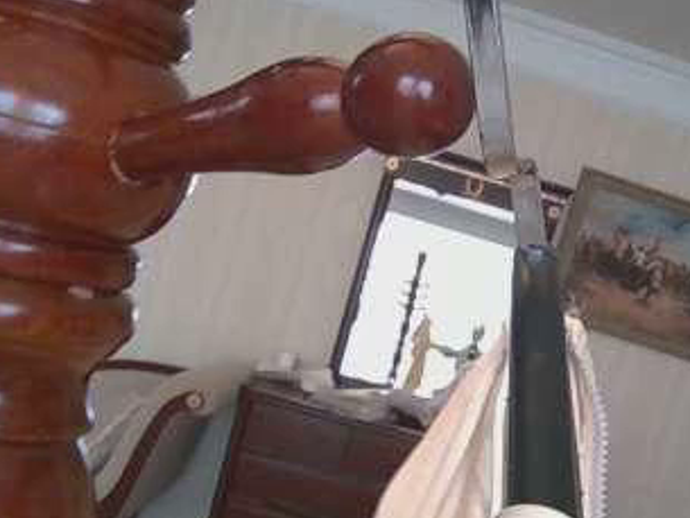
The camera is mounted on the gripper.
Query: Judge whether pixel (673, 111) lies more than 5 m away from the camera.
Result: No
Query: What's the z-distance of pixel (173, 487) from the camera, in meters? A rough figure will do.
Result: Approximately 3.6 m
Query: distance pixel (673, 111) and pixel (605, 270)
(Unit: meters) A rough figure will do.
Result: Approximately 0.7 m
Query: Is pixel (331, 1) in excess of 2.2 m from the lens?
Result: Yes
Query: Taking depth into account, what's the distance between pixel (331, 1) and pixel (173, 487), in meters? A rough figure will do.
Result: Approximately 2.0 m
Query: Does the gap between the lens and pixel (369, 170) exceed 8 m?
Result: No
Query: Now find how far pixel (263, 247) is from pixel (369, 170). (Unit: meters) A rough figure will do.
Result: Approximately 0.5 m
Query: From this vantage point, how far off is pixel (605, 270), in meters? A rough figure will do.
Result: Approximately 3.5 m
